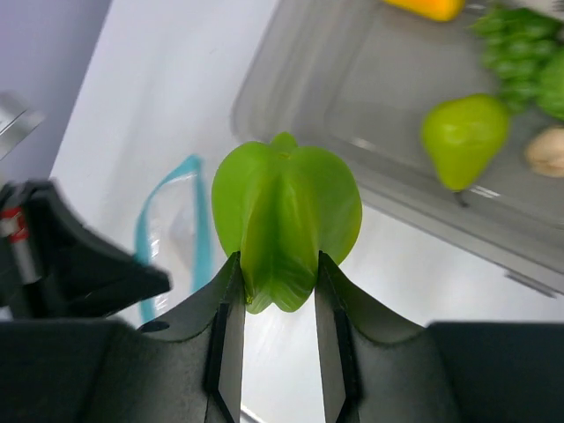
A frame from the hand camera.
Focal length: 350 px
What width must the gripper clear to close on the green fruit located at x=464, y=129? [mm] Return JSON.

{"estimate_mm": 69}

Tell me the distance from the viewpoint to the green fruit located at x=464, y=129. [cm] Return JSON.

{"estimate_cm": 30.9}

